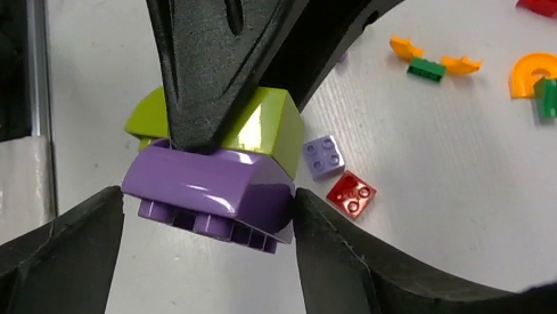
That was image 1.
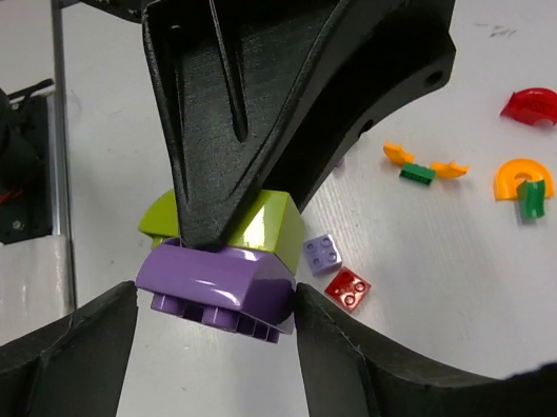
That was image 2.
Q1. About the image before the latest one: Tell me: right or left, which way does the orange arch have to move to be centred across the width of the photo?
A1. left

